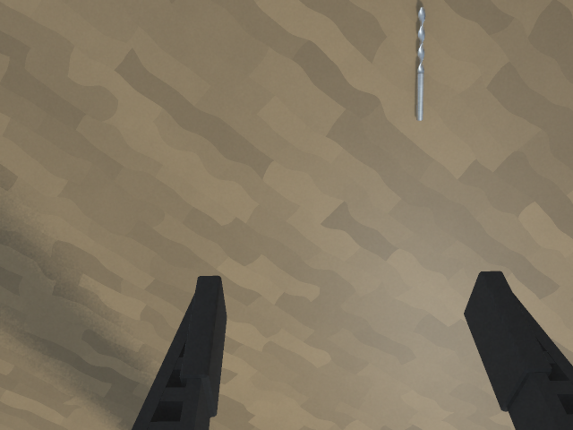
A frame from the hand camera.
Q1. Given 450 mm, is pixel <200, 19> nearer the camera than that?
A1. Yep

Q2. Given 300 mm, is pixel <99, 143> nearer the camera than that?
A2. Yep

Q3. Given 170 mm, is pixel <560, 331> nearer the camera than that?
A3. Nope

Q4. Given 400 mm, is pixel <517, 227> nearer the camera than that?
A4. Yep

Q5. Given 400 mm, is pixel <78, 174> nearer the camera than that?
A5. Yep

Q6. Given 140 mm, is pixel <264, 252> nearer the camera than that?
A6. Nope

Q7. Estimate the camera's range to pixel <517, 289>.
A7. Around 260 mm

